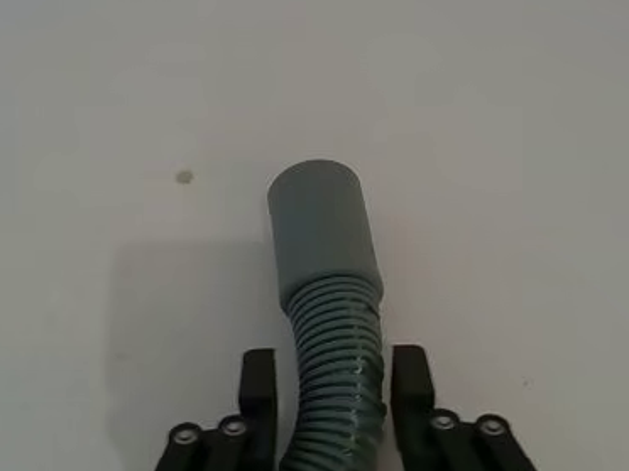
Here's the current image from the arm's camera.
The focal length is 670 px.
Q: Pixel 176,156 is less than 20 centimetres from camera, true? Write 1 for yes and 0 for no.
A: 0
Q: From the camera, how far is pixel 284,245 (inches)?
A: Around 7.1 inches
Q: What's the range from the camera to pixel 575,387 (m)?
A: Around 0.188 metres
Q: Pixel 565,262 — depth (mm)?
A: Around 212 millimetres
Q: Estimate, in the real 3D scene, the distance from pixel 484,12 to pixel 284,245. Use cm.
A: Around 16.0 centimetres
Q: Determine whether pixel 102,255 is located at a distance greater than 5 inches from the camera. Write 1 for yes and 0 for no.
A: 1
